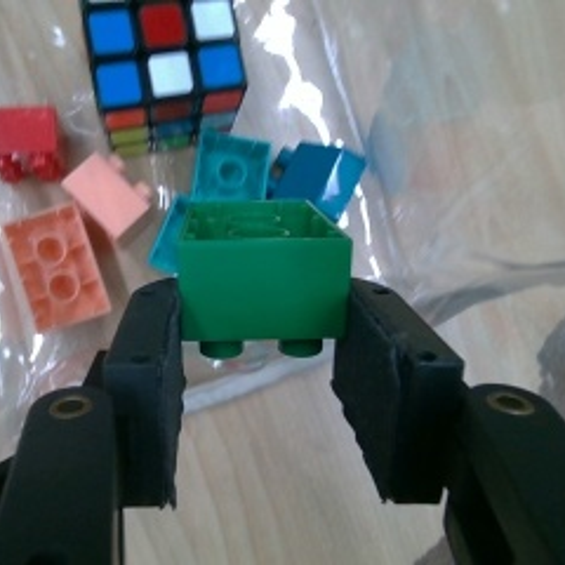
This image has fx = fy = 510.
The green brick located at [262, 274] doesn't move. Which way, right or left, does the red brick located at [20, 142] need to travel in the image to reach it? right
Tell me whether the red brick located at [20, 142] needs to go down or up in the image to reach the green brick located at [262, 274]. down
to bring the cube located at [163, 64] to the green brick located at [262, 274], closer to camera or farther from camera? closer
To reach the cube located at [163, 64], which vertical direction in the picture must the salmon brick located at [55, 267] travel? up
